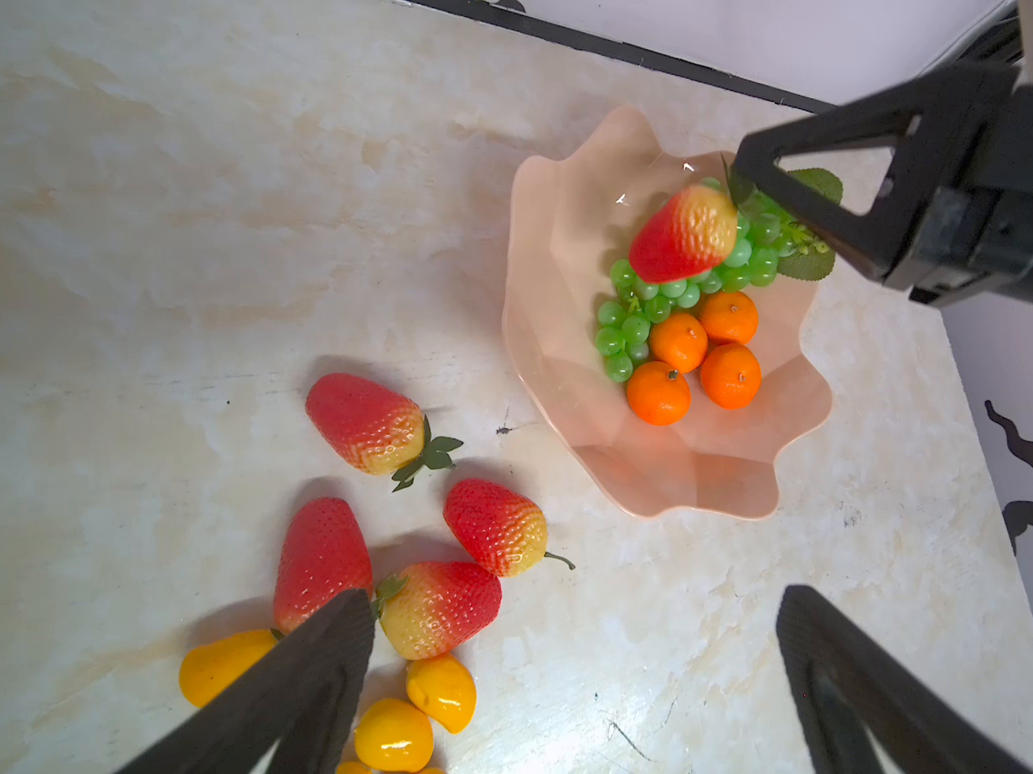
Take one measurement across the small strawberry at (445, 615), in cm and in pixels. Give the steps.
Real size ≈ 4.2 cm
Edges: (419, 563), (460, 644)
Apparent size = √((460 - 419)² + (644 - 563)²) = 91 px
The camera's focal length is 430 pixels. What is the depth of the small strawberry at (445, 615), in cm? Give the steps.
Depth = focal length · real size / apparent size = 430 · 4.2 / 91 = 19.8 cm
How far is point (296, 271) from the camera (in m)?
0.24
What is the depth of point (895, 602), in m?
0.39
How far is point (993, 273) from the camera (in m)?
0.13
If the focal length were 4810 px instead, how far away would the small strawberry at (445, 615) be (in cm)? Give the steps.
Depth = focal length · real size / apparent size = 4810 · 4.2 / 91 = 222.0 cm
